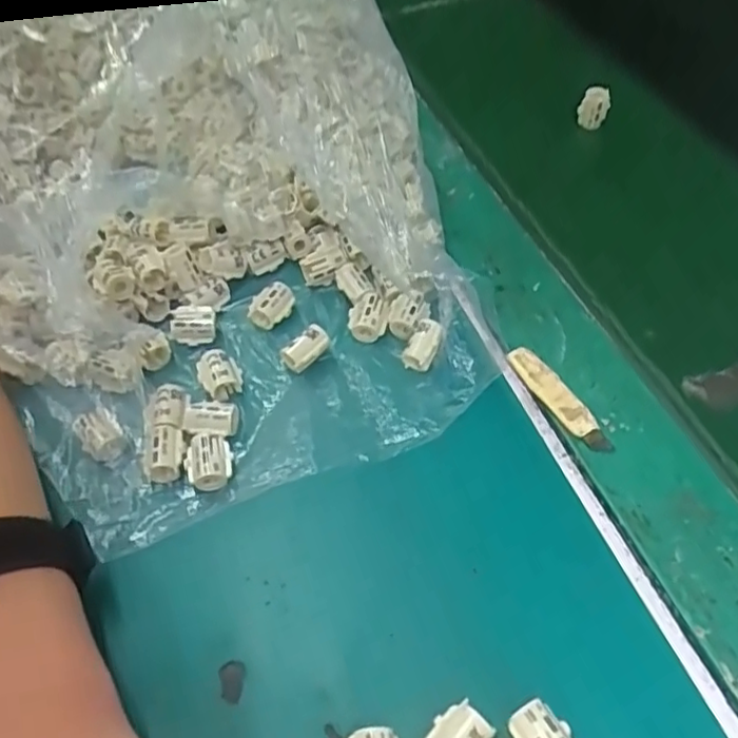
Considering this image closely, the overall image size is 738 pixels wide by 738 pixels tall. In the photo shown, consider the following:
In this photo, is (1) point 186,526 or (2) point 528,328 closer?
(1) point 186,526

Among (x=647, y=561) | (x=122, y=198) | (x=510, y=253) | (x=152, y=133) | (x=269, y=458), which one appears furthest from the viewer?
(x=152, y=133)

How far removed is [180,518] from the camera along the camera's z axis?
287 mm

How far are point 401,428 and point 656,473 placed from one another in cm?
10.6

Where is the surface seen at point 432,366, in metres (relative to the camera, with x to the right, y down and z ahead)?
(0.029, -0.001, 0.313)

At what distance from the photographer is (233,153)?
1.260 feet

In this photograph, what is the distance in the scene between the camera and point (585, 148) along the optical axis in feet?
1.448

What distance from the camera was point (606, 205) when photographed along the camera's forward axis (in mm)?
473

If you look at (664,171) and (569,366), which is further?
(664,171)

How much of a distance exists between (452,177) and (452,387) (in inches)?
6.02

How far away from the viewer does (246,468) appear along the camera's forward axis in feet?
0.958

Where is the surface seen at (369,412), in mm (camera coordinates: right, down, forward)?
(0, 19, 304)

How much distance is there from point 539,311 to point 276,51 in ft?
0.625

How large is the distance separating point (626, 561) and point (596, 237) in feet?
0.934

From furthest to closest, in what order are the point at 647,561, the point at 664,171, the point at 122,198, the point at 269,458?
the point at 664,171 > the point at 122,198 > the point at 269,458 > the point at 647,561

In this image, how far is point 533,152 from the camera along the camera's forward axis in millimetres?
441

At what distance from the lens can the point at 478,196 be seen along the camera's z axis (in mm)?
386

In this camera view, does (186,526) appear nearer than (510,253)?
Yes

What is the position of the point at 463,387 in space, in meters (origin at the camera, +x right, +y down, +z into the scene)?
(0.041, 0.008, 0.299)

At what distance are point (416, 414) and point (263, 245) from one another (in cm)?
12.5

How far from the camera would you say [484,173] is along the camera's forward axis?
1.311 ft

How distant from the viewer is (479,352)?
0.301 metres

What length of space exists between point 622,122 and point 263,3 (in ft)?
0.788
